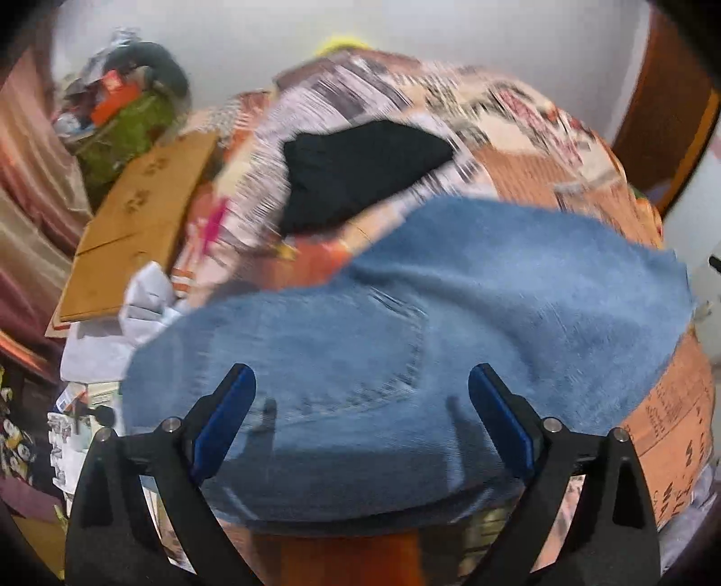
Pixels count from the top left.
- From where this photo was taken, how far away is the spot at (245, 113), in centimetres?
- 70cm.
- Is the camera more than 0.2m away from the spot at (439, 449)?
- No.
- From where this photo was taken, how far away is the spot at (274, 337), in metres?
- 0.20m.
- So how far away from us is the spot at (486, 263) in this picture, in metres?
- 0.20m.
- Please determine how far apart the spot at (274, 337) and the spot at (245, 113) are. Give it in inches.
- 33in.
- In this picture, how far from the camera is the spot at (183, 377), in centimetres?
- 18cm.
